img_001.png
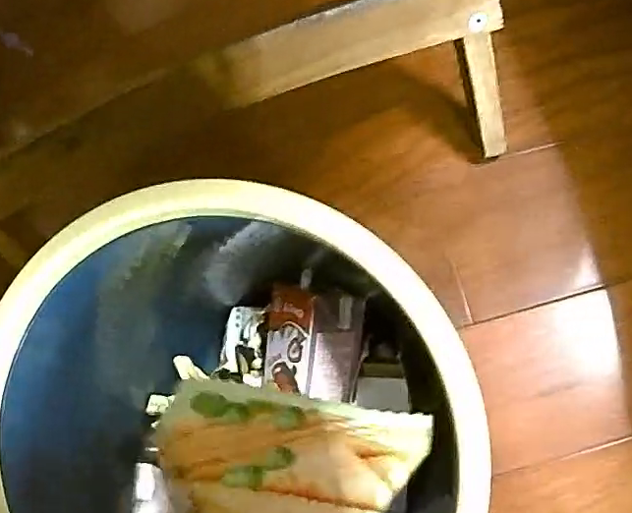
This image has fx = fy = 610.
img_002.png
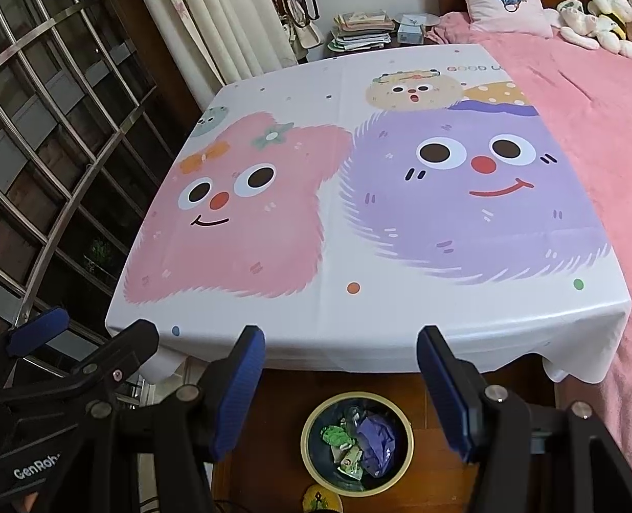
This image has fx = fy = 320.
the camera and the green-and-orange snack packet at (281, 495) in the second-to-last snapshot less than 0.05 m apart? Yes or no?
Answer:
no
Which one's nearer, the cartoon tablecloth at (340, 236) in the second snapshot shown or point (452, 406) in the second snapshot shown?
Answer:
point (452, 406) in the second snapshot shown
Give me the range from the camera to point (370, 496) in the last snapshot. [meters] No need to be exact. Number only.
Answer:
0.68
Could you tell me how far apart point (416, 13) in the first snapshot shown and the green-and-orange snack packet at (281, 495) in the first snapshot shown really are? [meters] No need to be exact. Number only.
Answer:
0.32
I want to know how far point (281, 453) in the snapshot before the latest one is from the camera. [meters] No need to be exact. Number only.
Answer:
0.11
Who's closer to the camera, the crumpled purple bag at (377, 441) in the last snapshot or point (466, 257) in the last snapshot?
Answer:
point (466, 257) in the last snapshot
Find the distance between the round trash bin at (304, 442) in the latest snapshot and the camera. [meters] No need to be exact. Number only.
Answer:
0.60
